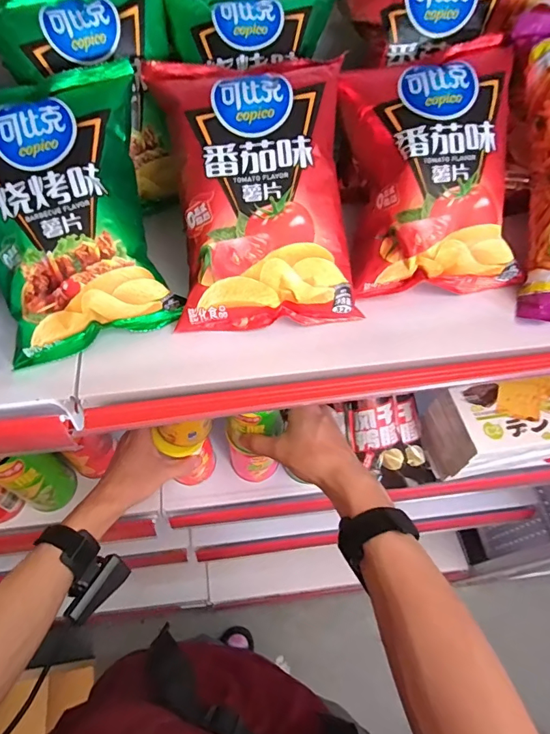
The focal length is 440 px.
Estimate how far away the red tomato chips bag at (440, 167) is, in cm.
32.6
